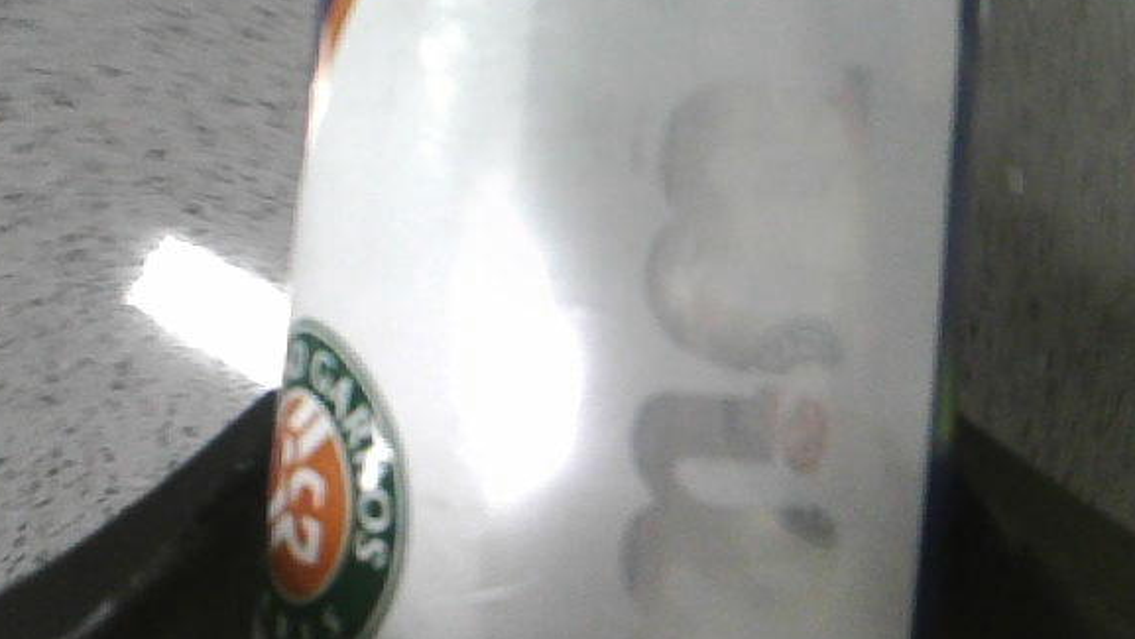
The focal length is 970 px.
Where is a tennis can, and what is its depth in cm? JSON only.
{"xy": [630, 170], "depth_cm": 7.7}
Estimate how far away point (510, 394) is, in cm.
7.7
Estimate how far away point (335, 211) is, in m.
0.083
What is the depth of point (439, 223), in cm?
7.9
